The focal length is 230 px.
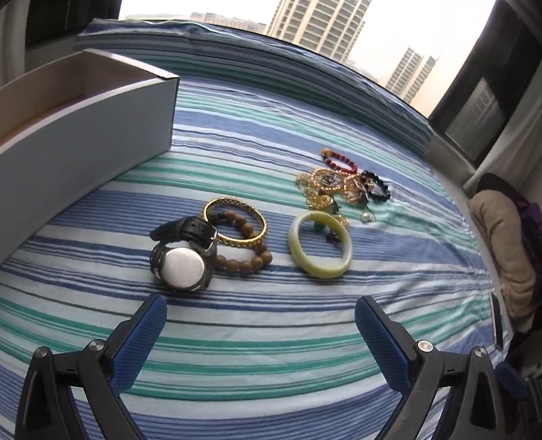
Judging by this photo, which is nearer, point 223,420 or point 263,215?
point 223,420

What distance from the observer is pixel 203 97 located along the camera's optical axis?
0.374m

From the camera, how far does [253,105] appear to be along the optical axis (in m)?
0.417

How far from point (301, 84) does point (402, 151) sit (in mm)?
370

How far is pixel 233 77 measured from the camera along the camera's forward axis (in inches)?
18.62

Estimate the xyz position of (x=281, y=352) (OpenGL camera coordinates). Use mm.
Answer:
(10, -104, -159)

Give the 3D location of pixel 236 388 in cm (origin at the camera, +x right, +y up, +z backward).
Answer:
(-2.3, -12.0, -12.9)

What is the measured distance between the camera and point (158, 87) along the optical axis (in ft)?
0.575

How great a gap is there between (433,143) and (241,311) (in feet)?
2.922

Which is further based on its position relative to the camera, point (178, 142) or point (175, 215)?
point (178, 142)

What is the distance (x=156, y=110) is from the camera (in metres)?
0.194

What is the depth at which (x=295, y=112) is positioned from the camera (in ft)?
1.498

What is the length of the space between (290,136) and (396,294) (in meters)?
0.297

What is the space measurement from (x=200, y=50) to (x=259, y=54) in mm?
140

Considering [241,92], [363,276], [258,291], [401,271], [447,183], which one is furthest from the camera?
[447,183]

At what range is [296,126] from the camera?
41.1cm

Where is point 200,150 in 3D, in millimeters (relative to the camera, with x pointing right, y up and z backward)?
(-89, 90, -273)

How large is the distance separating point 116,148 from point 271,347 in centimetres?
23.2

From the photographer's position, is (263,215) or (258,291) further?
(263,215)

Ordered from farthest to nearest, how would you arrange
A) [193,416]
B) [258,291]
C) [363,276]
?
1. [363,276]
2. [258,291]
3. [193,416]

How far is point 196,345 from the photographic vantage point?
0.462 feet

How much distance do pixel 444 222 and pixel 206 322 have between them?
1.795 feet

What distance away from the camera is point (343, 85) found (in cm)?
52.0
